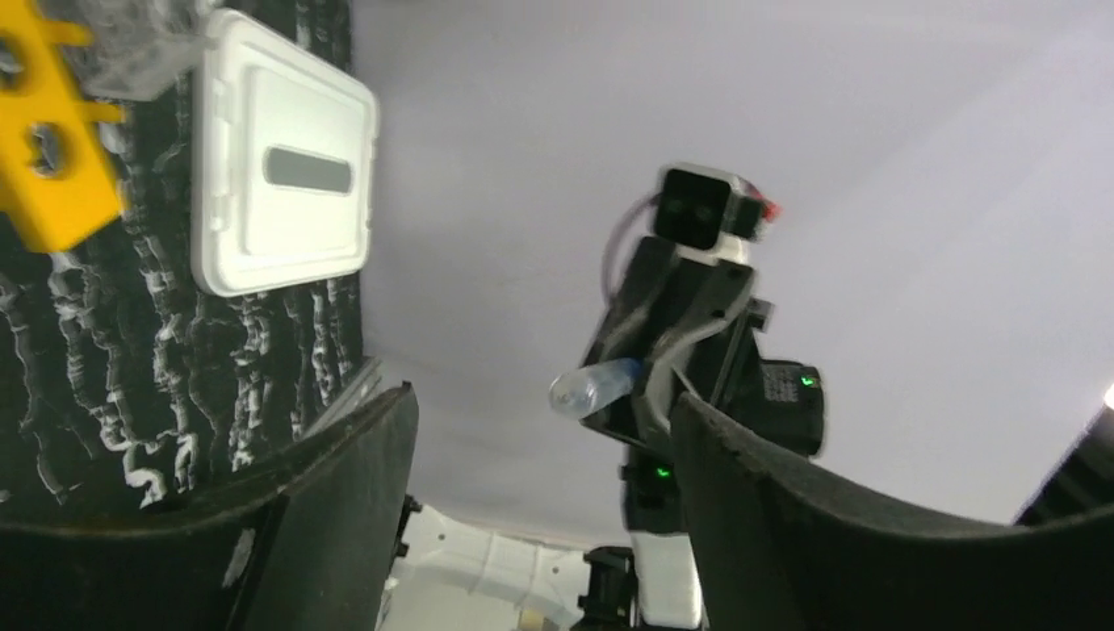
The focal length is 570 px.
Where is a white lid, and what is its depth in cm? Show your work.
Pixel: (288, 115)
Endpoints: (282, 285), (288, 41)
Apparent span = √((288 - 282)² + (285 - 41)²) = 244 px
Actual span ≈ 21.4 cm
Distance from the camera = focal length · actual span / apparent span = 570 · 21.4 / 244 = 50.0 cm
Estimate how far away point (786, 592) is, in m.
0.069
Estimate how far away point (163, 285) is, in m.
0.399
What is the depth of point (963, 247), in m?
0.658
